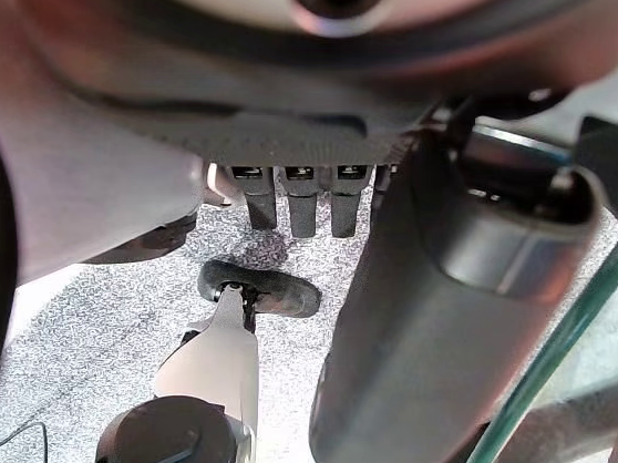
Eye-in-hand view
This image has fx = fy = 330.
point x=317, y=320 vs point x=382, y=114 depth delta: 21.4 inches
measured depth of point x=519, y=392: 5.3 inches
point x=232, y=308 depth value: 18.8 inches
